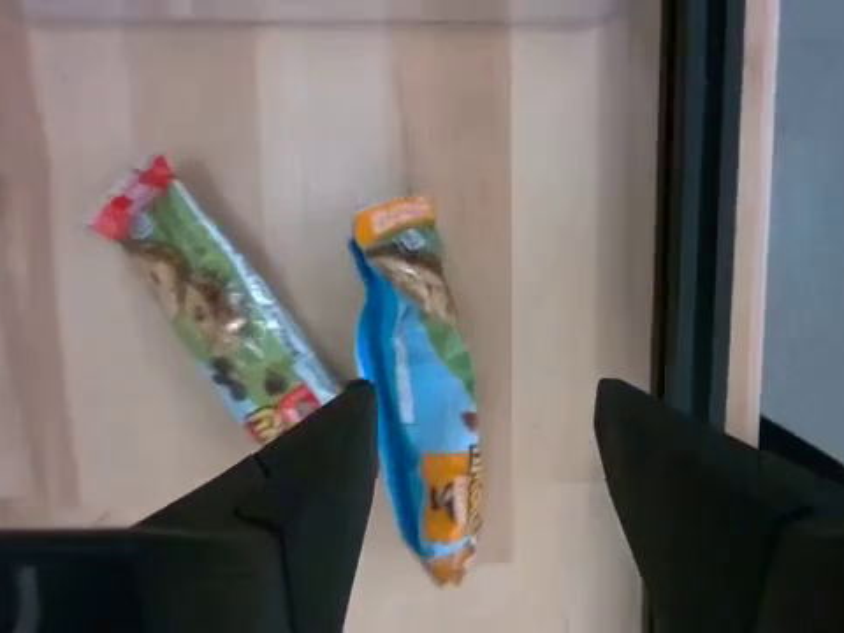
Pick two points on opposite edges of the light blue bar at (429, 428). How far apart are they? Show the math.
Physical size ≈ 12.7 cm
Edges: (374, 205), (465, 570)
Size in pixels = √((465 − 374)² + (570 − 205)²) = 376 px
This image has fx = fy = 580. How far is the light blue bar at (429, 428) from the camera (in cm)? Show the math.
Distance from the camera = focal length × physical size / size in pixels = 580 × 12.7 / 376 = 19.6 cm
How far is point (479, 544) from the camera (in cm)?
22.2
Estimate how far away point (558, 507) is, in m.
0.222
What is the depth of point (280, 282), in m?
0.206
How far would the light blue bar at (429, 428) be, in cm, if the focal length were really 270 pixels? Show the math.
Distance from the camera = focal length × physical size / size in pixels = 270 × 12.7 / 376 = 9.1 cm
